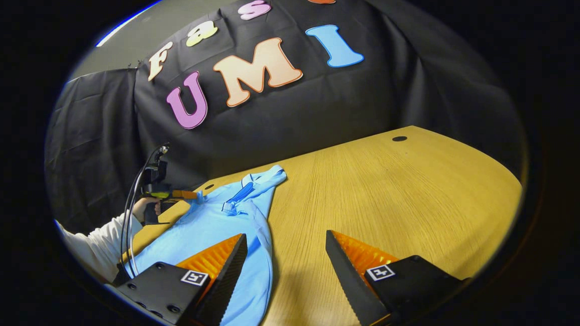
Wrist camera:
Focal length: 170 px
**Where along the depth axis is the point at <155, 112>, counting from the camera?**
68.9 cm.

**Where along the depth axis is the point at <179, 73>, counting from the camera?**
60.3 cm.

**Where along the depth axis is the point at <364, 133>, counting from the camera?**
61.6 cm.

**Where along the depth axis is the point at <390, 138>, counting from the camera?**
49.7 cm.

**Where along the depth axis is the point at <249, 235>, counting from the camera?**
25.3 cm.

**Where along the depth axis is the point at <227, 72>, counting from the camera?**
60.4 cm.

